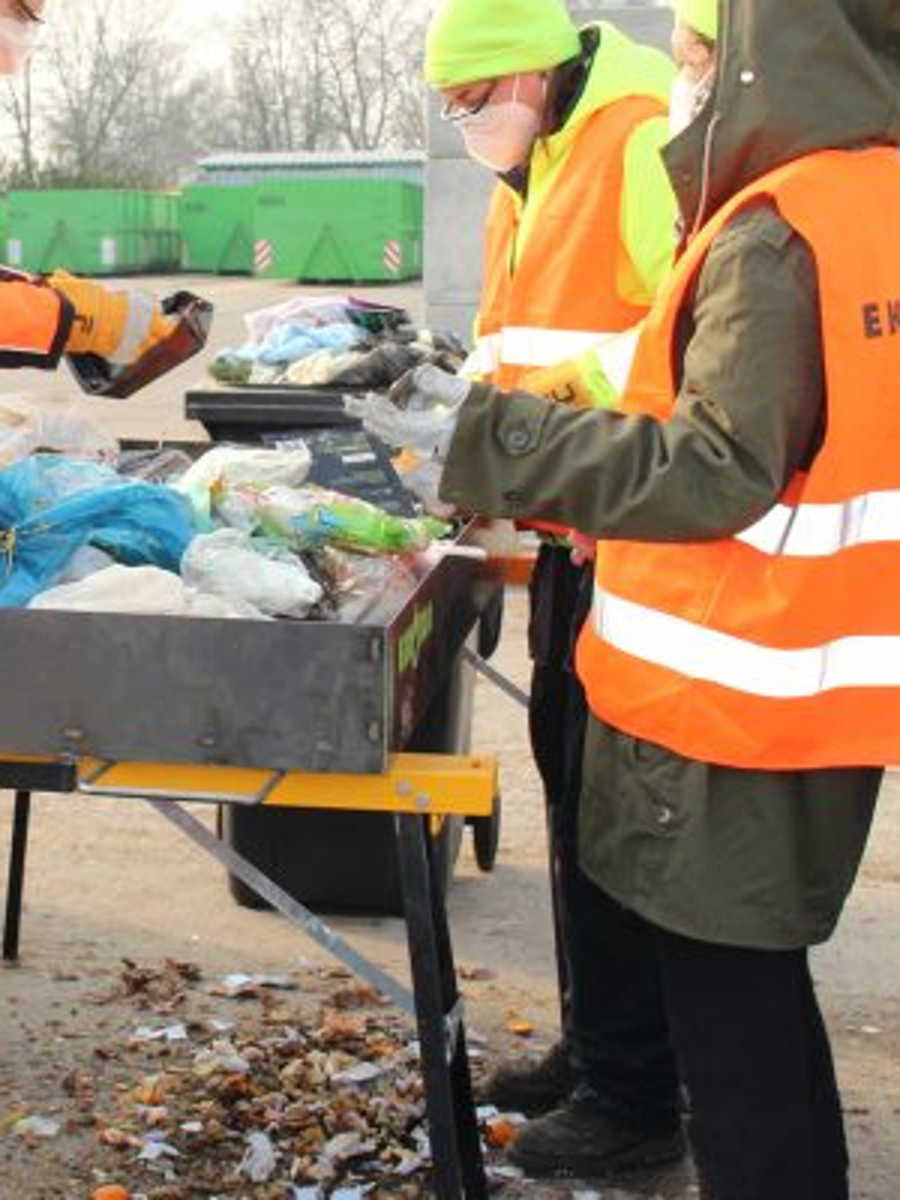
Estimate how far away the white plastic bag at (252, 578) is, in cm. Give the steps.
Edges: (186, 550), (322, 599)
Physical size ≈ 18.8 cm
Size in pixels = √((322 - 186)² + (599 - 550)²) = 145 px
Focal length ≈ 2370 px
Distance from the camera = focal length · physical size / size in pixels = 2370 · 18.8 / 145 = 307.3 cm
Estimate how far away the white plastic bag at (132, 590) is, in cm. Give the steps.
Edges: (28, 604), (266, 616)
Physical size ≈ 30.2 cm
Size in pixels = √((266 - 28)² + (616 - 604)²) = 238 px
Distance from the camera = focal length · physical size / size in pixels = 2370 · 30.2 / 238 = 300.7 cm
